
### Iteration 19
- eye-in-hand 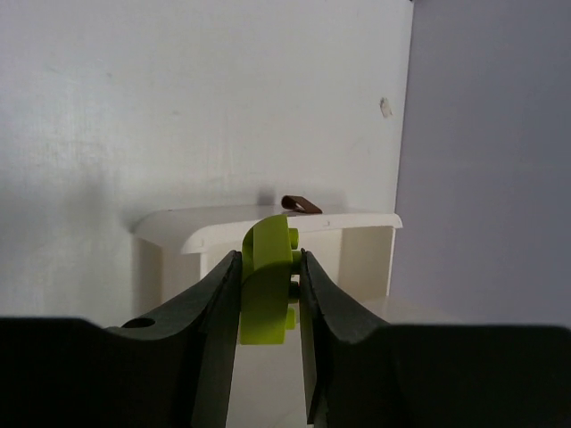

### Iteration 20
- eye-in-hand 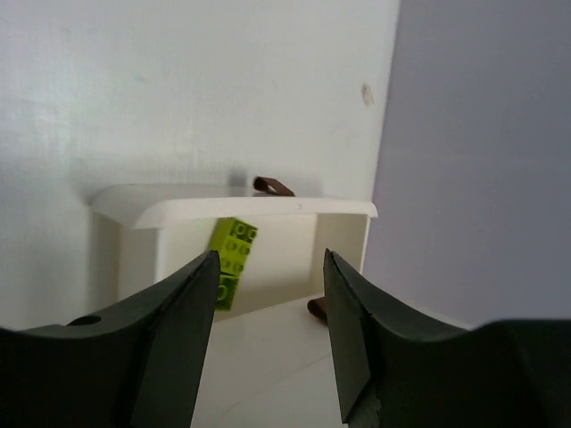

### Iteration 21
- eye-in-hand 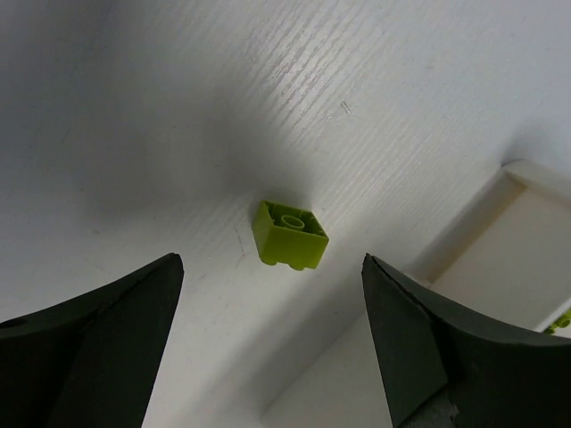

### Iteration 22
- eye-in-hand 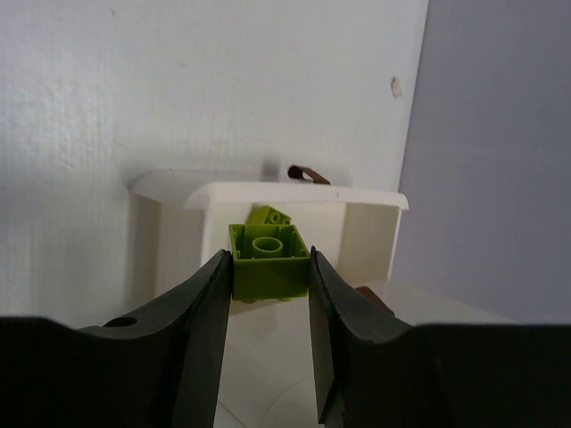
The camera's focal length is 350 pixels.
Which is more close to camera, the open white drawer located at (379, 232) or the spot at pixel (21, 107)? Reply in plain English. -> That would be the spot at pixel (21, 107).
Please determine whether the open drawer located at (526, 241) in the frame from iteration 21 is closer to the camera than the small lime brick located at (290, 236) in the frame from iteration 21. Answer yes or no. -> no
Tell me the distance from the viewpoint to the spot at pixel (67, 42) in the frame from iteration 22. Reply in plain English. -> 0.202 m or so.
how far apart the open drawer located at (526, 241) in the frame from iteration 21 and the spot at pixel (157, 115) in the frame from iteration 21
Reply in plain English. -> Best guess: 0.212 m.
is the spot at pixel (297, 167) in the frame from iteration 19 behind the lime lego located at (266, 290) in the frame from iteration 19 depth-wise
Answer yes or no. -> yes
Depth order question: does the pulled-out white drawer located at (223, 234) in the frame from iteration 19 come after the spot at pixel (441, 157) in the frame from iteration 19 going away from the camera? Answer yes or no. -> no
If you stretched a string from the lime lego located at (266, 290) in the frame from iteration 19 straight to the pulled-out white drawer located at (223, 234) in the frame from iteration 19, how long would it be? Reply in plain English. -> roughly 0.104 m
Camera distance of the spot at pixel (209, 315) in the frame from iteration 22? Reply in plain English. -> 0.100 m or so.
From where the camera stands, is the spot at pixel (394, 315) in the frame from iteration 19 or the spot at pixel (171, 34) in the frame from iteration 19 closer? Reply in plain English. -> The spot at pixel (171, 34) in the frame from iteration 19.
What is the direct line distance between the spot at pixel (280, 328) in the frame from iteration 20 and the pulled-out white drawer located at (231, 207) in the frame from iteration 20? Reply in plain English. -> It comes to 0.097 m.
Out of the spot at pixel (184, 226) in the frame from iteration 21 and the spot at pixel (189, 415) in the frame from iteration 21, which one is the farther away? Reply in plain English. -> The spot at pixel (189, 415) in the frame from iteration 21, I'd say.
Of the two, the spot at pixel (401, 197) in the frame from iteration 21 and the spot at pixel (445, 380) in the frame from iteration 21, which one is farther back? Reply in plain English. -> The spot at pixel (401, 197) in the frame from iteration 21 is more distant.
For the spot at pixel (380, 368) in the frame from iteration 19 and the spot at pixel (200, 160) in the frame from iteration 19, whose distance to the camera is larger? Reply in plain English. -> The spot at pixel (200, 160) in the frame from iteration 19, by depth.
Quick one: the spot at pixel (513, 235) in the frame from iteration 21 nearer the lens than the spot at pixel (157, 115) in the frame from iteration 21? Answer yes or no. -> no
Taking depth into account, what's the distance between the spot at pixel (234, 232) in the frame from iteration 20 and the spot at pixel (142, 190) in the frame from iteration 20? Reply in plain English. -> Estimated: 0.089 m.
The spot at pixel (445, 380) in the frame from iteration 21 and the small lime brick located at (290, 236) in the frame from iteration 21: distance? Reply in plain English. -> They're about 0.108 m apart.
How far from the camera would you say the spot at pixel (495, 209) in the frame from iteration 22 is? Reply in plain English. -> Estimated at 0.428 m.
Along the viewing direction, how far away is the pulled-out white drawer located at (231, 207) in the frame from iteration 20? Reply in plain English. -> Somewhere near 0.239 m.
